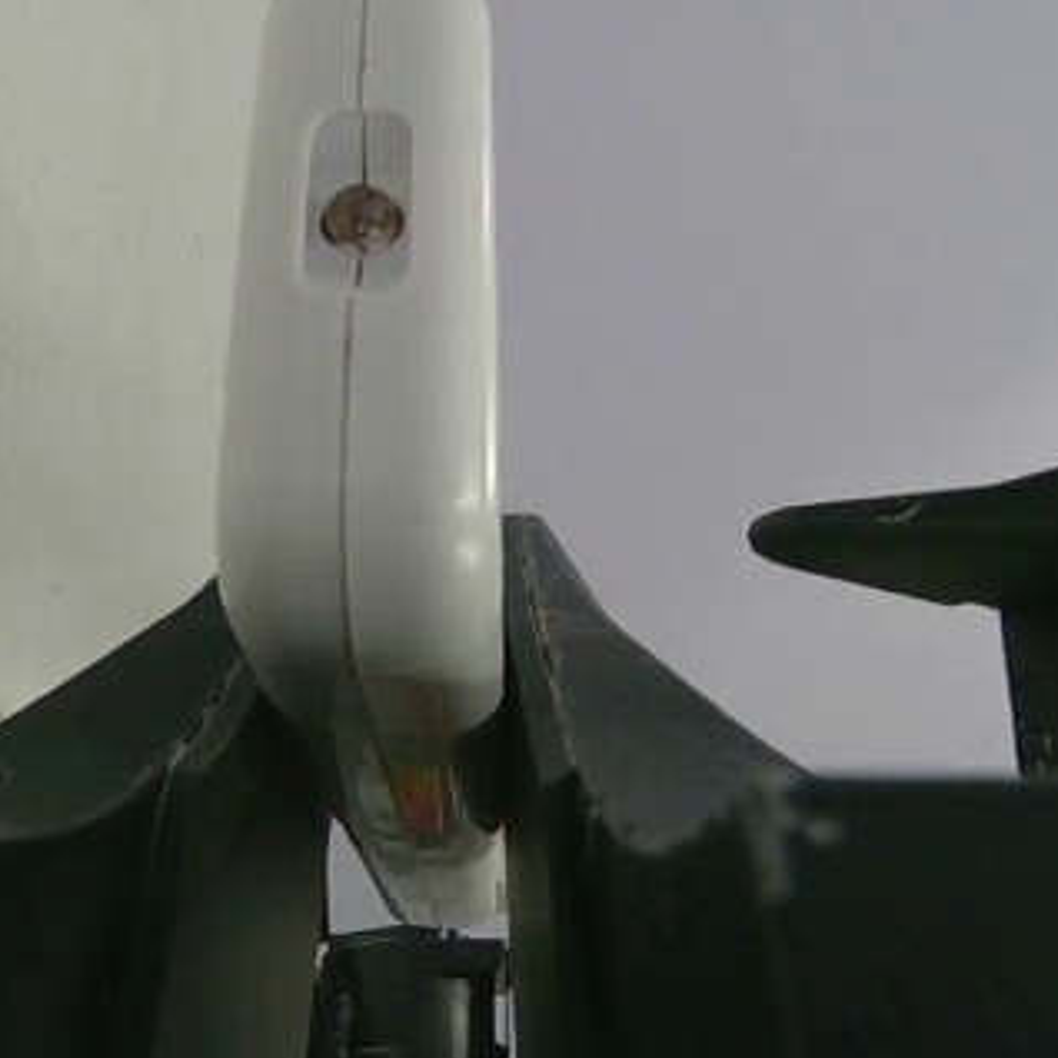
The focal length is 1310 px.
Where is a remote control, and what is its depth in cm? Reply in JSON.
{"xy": [360, 334], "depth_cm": 7.8}
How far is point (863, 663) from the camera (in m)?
0.824
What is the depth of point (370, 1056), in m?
0.504
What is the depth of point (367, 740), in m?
0.089
